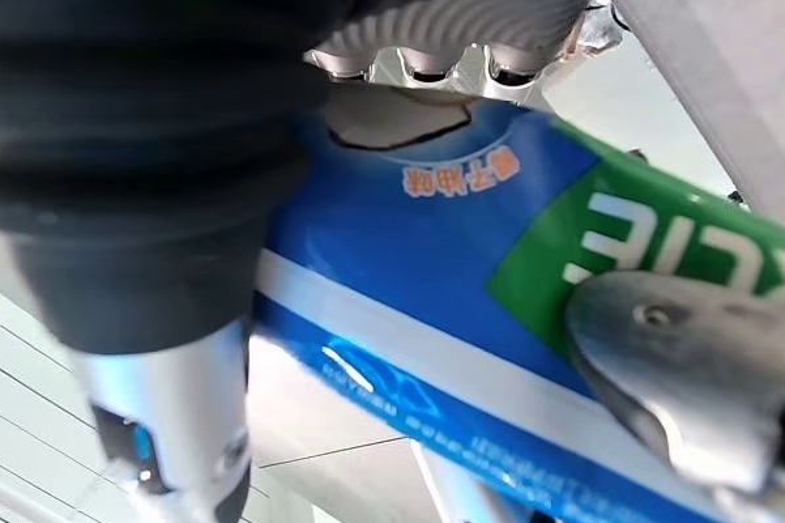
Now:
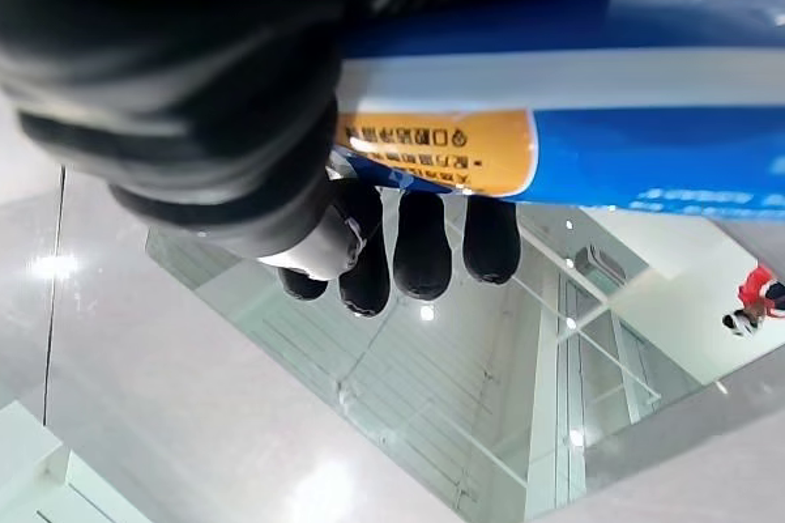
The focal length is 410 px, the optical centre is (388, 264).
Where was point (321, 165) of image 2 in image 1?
on the gripper
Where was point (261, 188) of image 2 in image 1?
on the gripper
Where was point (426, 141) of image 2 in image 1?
moved
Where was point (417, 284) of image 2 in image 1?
moved
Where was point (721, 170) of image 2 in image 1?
moved
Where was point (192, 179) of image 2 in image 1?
moved
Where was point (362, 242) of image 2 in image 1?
on the gripper
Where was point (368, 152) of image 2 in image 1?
moved
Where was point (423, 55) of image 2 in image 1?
moved
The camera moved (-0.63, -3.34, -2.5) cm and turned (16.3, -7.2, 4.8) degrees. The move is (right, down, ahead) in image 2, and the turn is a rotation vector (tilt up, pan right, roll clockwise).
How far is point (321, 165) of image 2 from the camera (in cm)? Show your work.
Match in image 1: it moves with the camera, so can't triangulate
Depth by eye ≈ 8.0 cm
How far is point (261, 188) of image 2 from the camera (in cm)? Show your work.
Match in image 1: it moves with the camera, so can't triangulate
Depth by eye ≈ 6.8 cm
